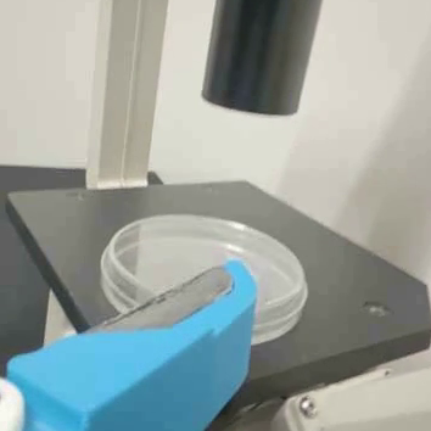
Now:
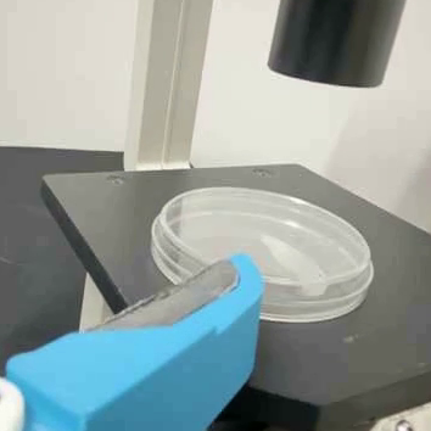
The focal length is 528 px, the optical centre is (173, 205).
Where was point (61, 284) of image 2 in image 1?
[26, 297]
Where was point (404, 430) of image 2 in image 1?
[307, 405]
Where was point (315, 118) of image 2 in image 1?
[266, 138]
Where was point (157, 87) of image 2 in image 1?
[115, 109]
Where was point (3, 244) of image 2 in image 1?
out of view
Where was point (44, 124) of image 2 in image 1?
[12, 142]
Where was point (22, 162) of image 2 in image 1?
out of view
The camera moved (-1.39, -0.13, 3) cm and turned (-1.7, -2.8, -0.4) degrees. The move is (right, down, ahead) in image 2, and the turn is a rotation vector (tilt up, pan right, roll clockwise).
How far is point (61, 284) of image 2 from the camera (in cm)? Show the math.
In image 1: (26, 297)
Lens distortion: small
Without the rotation = (26, 297) rotated by (1.7, 2.8, 0.4) degrees = (53, 279)
Shift in x = 53 − 61 = -8 px, too small to triangulate
Depth ≈ 56.8 cm
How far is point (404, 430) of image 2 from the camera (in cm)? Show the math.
In image 1: (307, 405)
Lens distortion: small
Without the rotation = (307, 405) rotated by (1.7, 2.8, 0.4) degrees = (332, 391)
Shift in x = 332 − 404 = -72 px
Pixels from centre = 332 − 173 = 159 px
Depth = (focal length × move right − pixels from centre × move ahead) / shift = (528 × (-1.39) − 159 × 3) / (-72) = (-733.92 − 477) / (-72) = -1210.92 / (-72) = 16.8 cm
